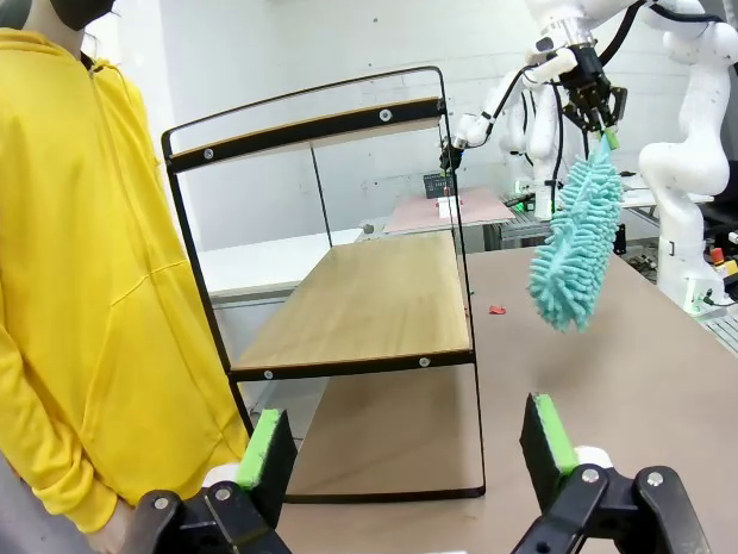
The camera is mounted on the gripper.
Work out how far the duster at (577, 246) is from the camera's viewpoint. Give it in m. 0.481 metres
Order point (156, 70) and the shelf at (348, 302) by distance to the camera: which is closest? the shelf at (348, 302)
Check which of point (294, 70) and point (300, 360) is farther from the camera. point (294, 70)
